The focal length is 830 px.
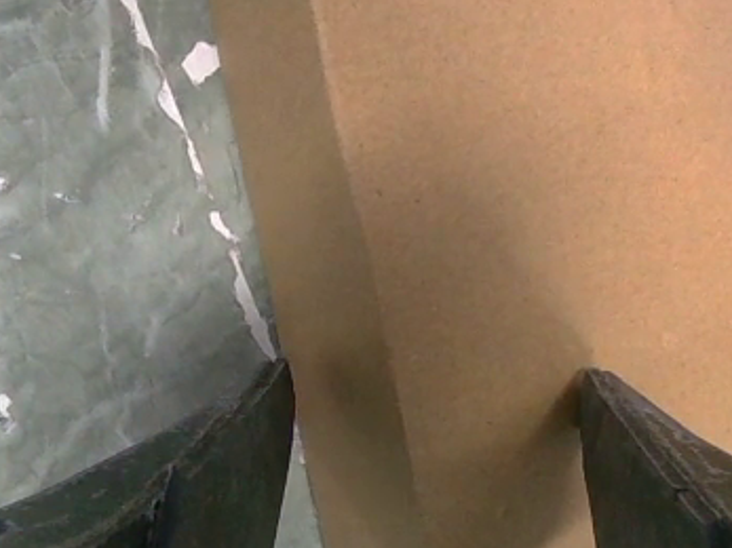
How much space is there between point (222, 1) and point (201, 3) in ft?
0.034

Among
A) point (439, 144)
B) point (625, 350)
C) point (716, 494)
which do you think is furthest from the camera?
point (625, 350)

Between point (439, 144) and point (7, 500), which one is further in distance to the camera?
point (7, 500)

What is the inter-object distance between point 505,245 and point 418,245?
0.016m

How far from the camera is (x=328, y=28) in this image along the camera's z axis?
11.9 cm

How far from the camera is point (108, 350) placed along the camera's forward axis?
0.526ft

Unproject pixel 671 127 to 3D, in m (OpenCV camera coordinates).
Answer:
(0.056, -0.027, 0.147)

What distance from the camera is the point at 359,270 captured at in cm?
12.8

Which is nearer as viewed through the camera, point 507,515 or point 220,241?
point 507,515

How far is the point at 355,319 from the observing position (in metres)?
0.135

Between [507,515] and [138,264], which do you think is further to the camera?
[138,264]

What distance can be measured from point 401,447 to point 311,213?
0.041m

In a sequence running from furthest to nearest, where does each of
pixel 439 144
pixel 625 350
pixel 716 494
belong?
pixel 625 350 > pixel 439 144 > pixel 716 494

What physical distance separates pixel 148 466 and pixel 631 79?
0.101m

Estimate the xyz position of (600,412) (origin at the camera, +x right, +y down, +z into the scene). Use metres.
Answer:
(0.037, 0.022, 0.126)

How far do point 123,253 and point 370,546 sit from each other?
2.85 inches

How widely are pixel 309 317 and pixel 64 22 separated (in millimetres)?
68

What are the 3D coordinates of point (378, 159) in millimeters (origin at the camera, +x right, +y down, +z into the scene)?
(2, -17, 124)

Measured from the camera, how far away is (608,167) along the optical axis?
0.142 m

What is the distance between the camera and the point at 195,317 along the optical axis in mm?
167

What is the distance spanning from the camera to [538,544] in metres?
0.145

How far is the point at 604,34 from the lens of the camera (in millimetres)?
138

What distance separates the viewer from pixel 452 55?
0.415 feet
